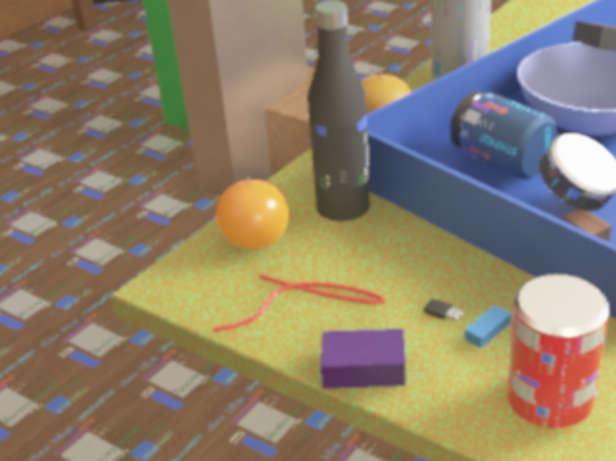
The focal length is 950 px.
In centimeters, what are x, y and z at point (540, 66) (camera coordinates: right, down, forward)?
(30.1, -21.3, 121.0)

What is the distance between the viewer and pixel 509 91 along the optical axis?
4.054ft

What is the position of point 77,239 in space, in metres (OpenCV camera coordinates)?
(-0.632, 0.025, 2.689)

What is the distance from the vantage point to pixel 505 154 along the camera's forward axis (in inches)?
40.92

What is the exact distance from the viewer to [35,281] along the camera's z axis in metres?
2.542

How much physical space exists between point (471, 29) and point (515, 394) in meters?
0.603

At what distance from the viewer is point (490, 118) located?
105.4 cm

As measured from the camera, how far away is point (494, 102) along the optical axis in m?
1.066

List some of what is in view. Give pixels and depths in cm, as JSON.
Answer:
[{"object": "block", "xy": [363, 358], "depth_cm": 81.1}, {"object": "can", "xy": [580, 173], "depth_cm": 95.2}, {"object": "jar", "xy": [459, 16], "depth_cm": 120.8}]

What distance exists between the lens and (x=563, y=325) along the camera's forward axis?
702 mm

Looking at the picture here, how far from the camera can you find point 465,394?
802 mm

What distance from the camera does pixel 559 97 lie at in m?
1.212

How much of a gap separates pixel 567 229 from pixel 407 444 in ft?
0.831
